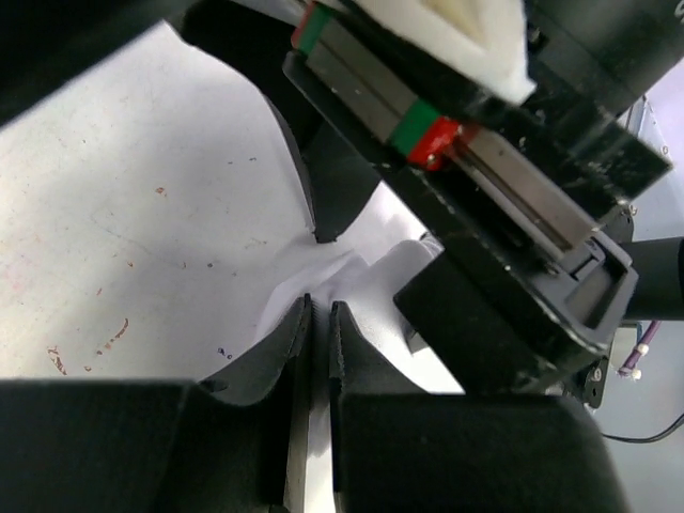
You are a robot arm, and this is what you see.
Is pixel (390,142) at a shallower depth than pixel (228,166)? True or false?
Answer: True
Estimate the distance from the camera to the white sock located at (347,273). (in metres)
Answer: 0.16 m
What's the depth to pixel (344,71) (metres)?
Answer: 0.06 m
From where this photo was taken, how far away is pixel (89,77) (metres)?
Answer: 0.14 m
